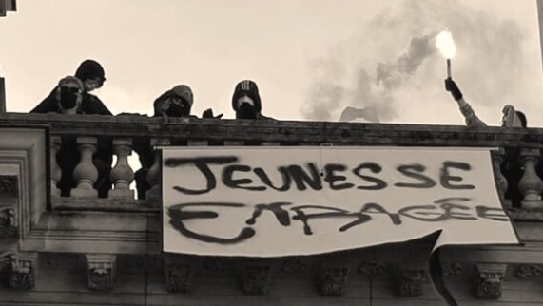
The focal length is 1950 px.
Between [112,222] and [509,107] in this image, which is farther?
[509,107]

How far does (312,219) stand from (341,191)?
17.7 inches

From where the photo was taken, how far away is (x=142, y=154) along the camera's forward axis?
1532 cm

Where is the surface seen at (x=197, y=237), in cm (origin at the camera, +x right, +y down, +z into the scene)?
(-55, 62, 1445)

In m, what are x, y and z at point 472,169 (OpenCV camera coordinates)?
(1.57, 0.13, 15.30)

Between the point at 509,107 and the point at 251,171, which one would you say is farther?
the point at 509,107

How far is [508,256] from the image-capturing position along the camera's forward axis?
14675mm

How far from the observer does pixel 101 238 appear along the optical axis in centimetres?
1443

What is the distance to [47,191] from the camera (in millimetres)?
14421

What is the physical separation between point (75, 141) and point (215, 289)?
5.47 ft

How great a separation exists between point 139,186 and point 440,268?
2490mm

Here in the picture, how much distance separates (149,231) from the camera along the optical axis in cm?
1454

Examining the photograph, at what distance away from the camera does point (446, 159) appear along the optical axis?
50.5 ft

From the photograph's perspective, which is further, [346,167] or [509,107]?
[509,107]

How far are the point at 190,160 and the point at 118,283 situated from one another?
47.3 inches

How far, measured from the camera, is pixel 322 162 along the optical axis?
50.0 feet

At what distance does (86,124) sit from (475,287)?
324cm

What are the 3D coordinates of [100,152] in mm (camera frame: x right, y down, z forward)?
(-1338, -4, 15263)

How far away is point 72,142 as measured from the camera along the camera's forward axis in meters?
15.1

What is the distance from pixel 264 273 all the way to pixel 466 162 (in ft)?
6.53

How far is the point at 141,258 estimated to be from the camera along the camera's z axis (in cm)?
1442
